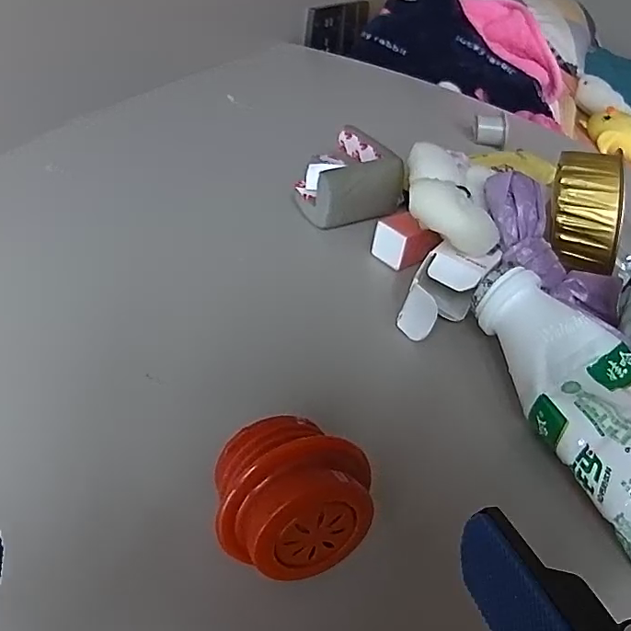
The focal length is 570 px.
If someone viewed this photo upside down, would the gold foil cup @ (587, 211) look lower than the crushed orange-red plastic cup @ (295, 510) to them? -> Yes
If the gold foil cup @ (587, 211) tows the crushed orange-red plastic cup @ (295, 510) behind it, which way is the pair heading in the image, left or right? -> Right
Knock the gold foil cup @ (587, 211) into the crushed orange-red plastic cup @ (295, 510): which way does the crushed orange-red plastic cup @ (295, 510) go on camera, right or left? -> Left
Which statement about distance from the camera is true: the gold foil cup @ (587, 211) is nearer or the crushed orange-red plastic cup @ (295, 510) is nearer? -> The crushed orange-red plastic cup is nearer
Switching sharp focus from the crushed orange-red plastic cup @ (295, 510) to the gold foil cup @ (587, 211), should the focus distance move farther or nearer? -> Farther
